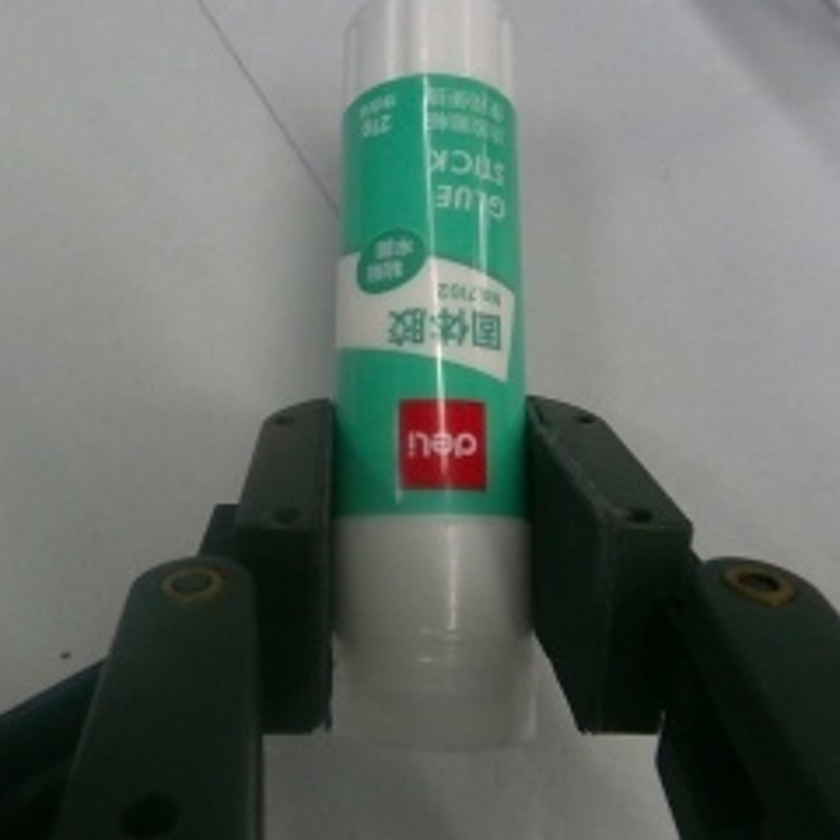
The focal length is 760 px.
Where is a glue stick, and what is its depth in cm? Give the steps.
Location: (435, 691)
Endpoints: (338, 376), (523, 372)
Size in pixels = √((523 - 338)² + (376 - 372)²) = 185 px
Physical size ≈ 2.0 cm
Distance = focal length · physical size / size in pixels = 760 · 2.0 / 185 = 8.2 cm
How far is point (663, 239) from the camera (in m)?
0.130
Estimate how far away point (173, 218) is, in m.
0.132
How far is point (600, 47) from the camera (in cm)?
13.7
